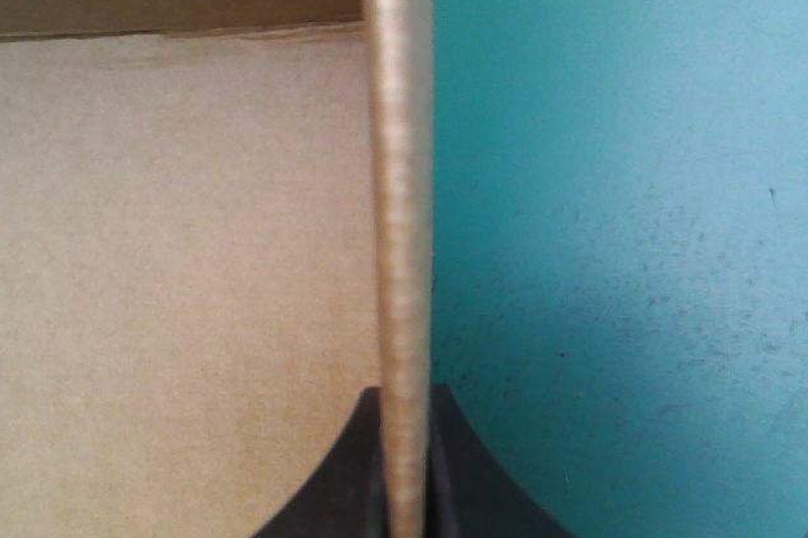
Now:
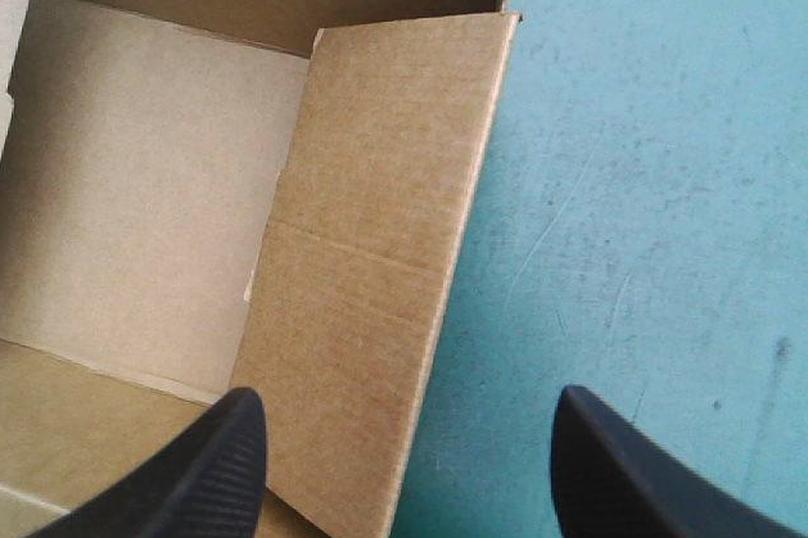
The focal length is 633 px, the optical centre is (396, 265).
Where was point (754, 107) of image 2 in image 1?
[772, 269]
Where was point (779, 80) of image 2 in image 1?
[801, 242]
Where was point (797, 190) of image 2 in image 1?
out of view
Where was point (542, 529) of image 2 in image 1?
out of view
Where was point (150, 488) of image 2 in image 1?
on the gripper
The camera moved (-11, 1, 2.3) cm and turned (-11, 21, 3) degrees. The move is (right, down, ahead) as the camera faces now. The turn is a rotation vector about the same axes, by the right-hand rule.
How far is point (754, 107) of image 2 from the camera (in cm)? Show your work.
Match in image 1: (772, 269)
Lens distortion: small
Corrected for the turn = (772, 269) rotated by (11, -21, -3) degrees = (505, 140)
Shift in x = 505 - 754 = -249 px
Pixels from centre = 505 - 396 = 109 px
Depth = (focal length · move right - pixels from centre · move ahead) / shift = (633 · (-11) - 109 · 2.3) / (-249) = (-6963 - 250.7) / (-249) = -7213.7 / (-249) = 29.0 cm
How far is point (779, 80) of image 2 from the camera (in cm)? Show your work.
Match in image 1: (801, 242)
Lens distortion: small
Corrected for the turn = (801, 242) rotated by (11, -21, -3) degrees = (527, 116)
Shift in x = 527 - 779 = -252 px
Pixels from centre = 527 - 396 = 131 px
Depth = (focal length · move right - pixels from centre · move ahead) / shift = (633 · (-11) - 131 · 2.3) / (-252) = (-6963 - 301.3) / (-252) = -7264.3 / (-252) = 28.8 cm
